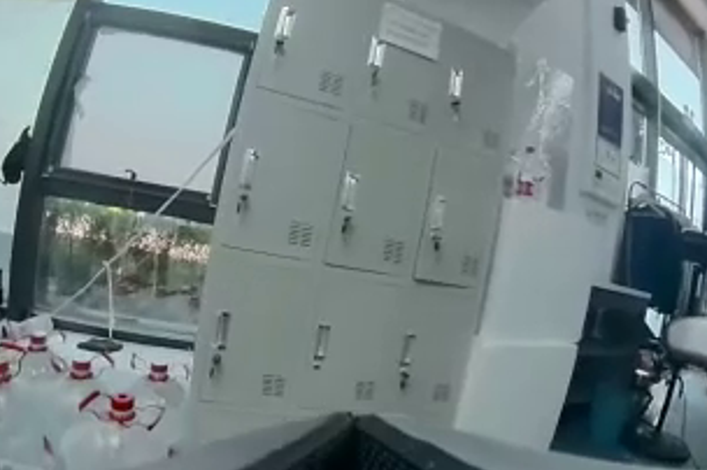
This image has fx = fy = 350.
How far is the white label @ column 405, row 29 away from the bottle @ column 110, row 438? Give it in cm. approx. 149.0 centimeters
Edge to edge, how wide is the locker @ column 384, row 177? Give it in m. approx. 0.280 meters
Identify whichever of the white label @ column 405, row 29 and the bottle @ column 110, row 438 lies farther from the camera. the white label
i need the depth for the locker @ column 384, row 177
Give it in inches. approx. 41.1 inches
